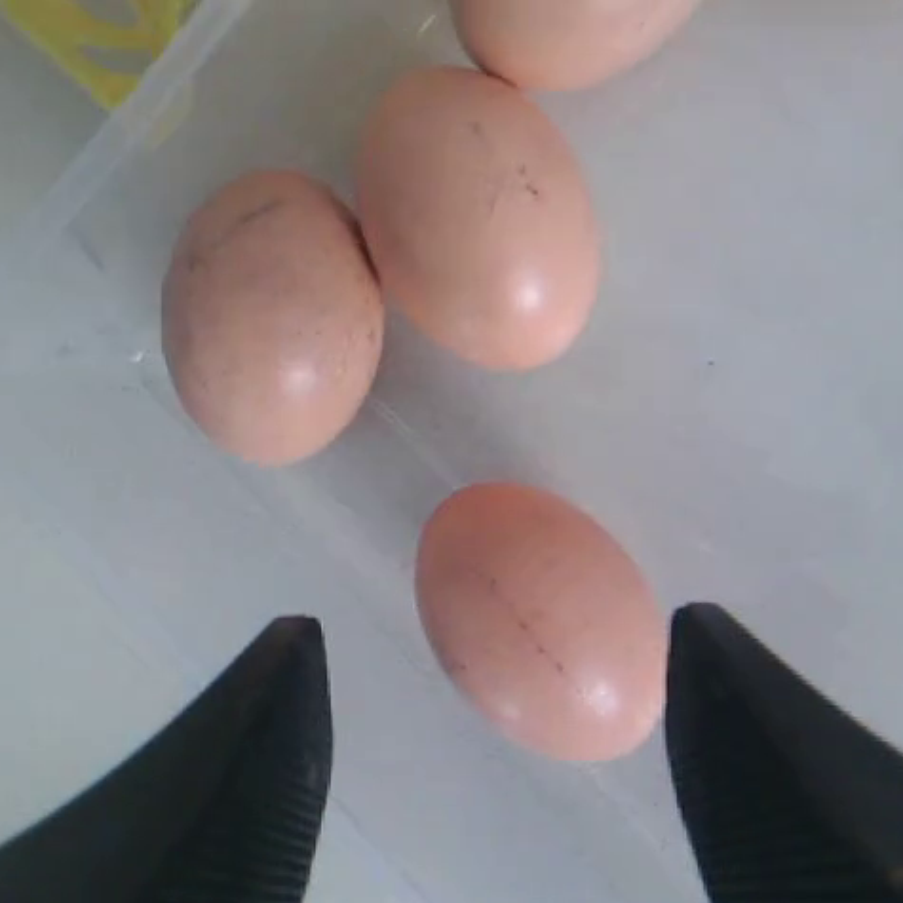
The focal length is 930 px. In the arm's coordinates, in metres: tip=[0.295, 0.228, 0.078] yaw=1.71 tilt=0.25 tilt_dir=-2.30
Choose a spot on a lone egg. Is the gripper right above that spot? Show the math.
Lone egg: pixel (540, 618)
Where the gripper would land: (533, 559)
Error right in the picture ≈ 0.003 m
Error up in the picture ≈ -0.009 m
Picture right, in the arm's axes = (cos(yaw), sin(yaw)) = (cos(1.71), sin(1.71)) = (-0.139, 0.990)
Picture up, in the arm's axes = (-sin(yaw), cos(yaw)) = (-0.990, -0.139)
Move = error right × picture right + error up × picture up = 0.003 × (-0.139, 0.990) + (-0.009) × (-0.990, -0.139) = (0.008, 0.004) m
New position = tip + move = (0.295, 0.228) + (0.008, 0.004) = (0.303, 0.232) m
Length of the move = √(0.008² + 0.004²) = 0.009 m
Lined up (within 0.02 m)? 0.009 < 0.02, so yes
